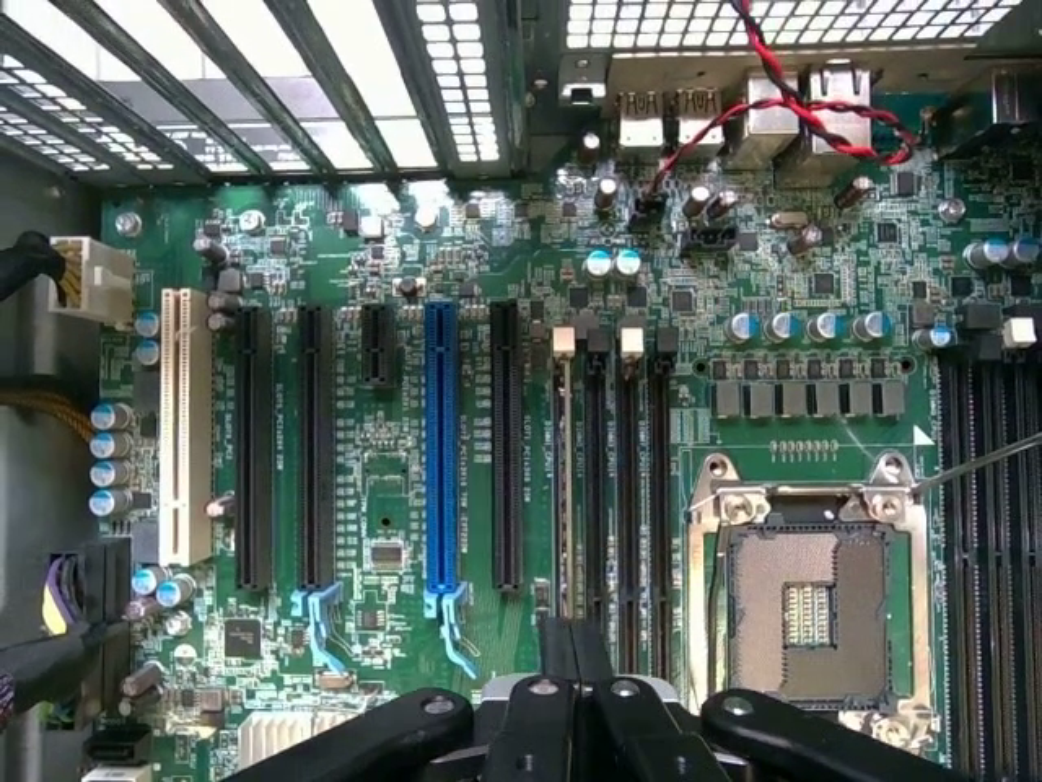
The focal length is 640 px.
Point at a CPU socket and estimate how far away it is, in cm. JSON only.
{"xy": [809, 595], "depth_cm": 20.3}
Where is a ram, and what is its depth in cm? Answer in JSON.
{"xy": [565, 473], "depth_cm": 20.3}
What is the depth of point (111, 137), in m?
0.179
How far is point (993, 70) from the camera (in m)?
0.181
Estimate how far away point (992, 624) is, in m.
0.200
